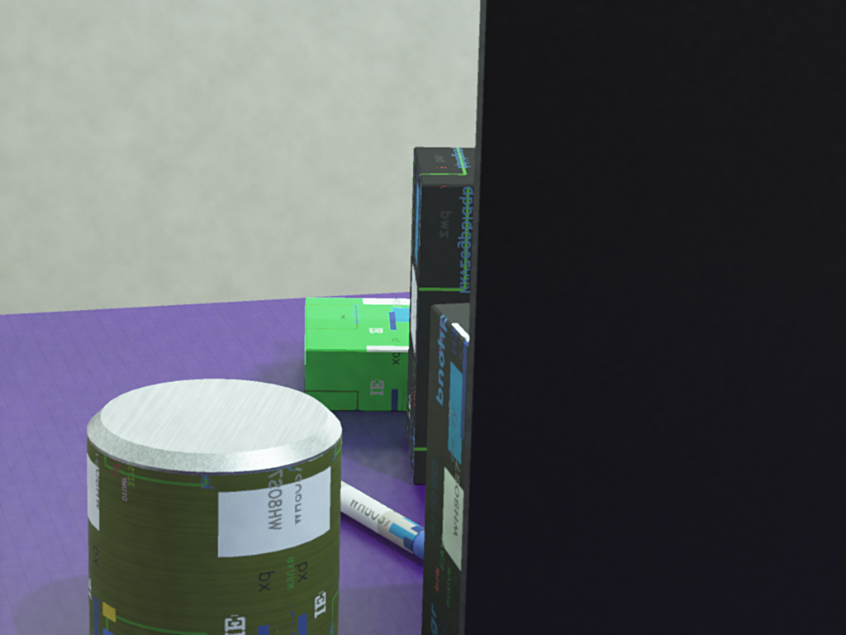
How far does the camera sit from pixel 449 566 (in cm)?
76.7

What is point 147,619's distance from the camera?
2.251 ft

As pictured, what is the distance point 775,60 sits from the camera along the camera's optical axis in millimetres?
468

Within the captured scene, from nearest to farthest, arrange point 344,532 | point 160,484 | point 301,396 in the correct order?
point 160,484
point 301,396
point 344,532

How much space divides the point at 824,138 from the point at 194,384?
301mm

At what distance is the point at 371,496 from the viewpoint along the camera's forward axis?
37.40 inches

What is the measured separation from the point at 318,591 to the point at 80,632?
15.0cm

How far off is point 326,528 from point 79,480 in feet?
0.925

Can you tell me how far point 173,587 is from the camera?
68.0 centimetres

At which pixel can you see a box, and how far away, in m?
(357,353), 1.039 m

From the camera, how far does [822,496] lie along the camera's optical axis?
496mm

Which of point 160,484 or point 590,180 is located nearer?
point 590,180

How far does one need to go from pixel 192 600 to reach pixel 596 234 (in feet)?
0.816

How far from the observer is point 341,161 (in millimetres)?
4154

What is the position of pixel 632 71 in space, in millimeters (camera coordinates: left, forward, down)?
(-40, 465, -47)

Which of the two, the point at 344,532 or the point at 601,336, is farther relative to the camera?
the point at 344,532

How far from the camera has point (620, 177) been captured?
1.545 feet

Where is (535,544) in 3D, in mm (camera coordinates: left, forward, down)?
(-23, 491, 46)
